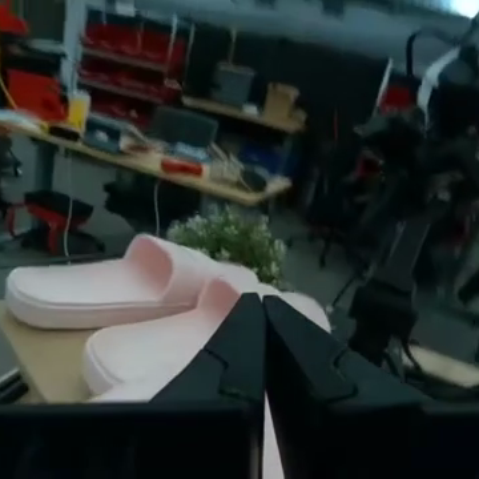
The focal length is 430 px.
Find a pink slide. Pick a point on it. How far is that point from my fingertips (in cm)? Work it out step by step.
Where the fingertips would meet: pixel (262, 318), depth ≈ 11.0 cm
Pink slide: pixel (129, 290), depth ≈ 40.1 cm
Ahead = object depth - fingertip depth = 40.1 - 11.0 = 29.1 cm
Right of the fingertips ≈ -9.6 cm
Down from the fingertips ≈ 2.5 cm
Distance = √(ahead² + right² + down²) = √(29.1² + (-9.6)² + 2.5²) = 30.7 cm
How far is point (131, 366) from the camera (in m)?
0.30
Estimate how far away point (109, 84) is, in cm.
445.1
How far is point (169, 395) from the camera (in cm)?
6.0
